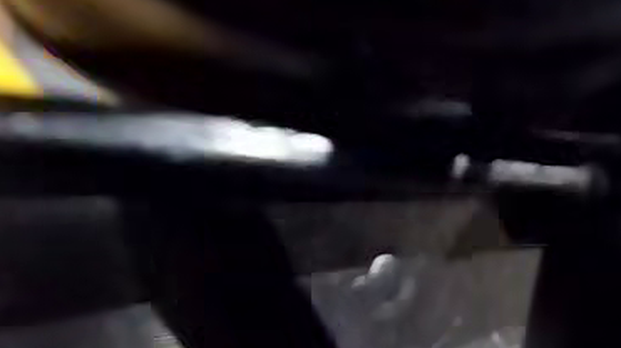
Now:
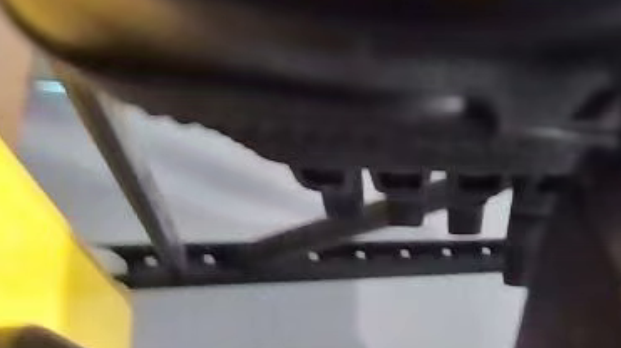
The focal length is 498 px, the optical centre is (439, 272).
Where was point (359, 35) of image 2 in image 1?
on the gripper
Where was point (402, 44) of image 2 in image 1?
on the gripper
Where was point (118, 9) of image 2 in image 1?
on the gripper
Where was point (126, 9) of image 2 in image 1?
on the gripper
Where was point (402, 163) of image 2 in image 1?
on the gripper
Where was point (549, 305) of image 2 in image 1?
on the gripper
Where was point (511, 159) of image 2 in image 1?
on the gripper
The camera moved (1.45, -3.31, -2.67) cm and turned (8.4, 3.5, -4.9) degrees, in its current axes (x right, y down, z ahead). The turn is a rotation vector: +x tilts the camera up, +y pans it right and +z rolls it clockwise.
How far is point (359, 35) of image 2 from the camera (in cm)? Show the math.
Same point in image 1: it moves with the camera, so can't triangulate
Depth: about 4.8 cm
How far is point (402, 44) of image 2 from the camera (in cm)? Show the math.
Same point in image 1: it moves with the camera, so can't triangulate
Depth: about 4.8 cm
